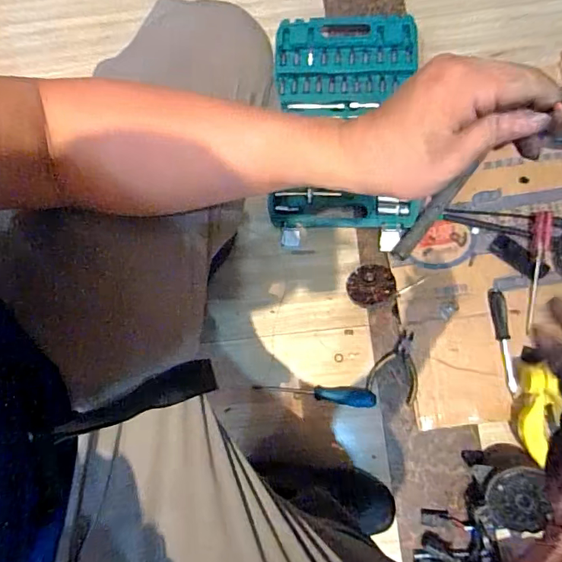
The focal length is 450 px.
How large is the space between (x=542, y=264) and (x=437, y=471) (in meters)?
0.379

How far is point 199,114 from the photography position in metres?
0.309

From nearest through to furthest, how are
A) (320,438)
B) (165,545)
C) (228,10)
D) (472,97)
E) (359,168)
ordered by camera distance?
(472,97) < (359,168) < (165,545) < (228,10) < (320,438)

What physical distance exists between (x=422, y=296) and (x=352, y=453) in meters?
0.283

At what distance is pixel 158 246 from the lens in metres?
0.388

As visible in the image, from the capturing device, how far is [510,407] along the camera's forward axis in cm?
74.4

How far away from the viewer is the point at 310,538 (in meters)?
0.340

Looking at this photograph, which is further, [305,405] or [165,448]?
[305,405]

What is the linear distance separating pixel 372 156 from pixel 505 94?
0.076 m

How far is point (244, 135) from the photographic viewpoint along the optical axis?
0.304m

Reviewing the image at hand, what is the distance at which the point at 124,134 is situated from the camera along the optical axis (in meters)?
0.300

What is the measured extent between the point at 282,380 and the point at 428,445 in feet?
0.838

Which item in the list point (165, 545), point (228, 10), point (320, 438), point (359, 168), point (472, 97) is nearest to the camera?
point (472, 97)

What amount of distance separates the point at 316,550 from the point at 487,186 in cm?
68.3

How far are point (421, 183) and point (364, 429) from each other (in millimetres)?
551

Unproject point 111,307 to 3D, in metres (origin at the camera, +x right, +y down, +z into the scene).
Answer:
(-0.145, 0.023, 0.377)

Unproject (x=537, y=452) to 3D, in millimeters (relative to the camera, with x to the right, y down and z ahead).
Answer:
(372, 252, 676)

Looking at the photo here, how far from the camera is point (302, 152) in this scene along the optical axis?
0.977 feet

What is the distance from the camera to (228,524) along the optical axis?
34.7 cm

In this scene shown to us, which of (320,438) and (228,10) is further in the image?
(320,438)

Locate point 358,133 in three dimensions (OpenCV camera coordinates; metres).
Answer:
(0.046, -0.090, 0.284)

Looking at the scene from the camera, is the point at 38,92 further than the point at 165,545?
No

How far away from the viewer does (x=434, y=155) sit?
272 millimetres
